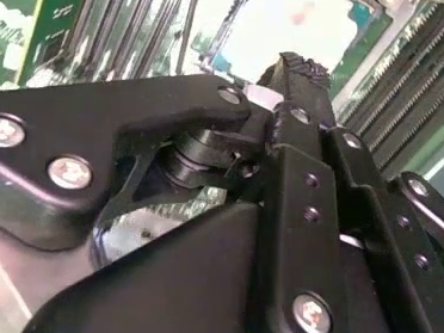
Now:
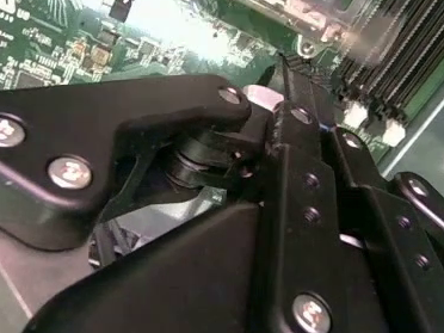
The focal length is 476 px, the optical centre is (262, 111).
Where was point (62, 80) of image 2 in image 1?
hidden
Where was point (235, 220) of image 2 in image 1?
on the gripper
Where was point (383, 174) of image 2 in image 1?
hidden
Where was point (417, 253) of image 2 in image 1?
on the gripper
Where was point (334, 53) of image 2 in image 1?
hidden
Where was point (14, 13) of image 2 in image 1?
hidden
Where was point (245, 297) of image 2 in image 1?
on the gripper
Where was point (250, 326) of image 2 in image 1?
on the gripper
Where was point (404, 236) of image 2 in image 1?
on the gripper
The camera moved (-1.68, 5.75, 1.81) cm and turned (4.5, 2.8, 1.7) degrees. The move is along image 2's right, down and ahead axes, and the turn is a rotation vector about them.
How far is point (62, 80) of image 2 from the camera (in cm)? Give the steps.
Match in image 1: hidden, so can't triangulate
Depth by eye ≈ 21.0 cm
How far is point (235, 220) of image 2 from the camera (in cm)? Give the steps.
Match in image 1: it moves with the camera, so can't triangulate
Depth by eye ≈ 8.2 cm
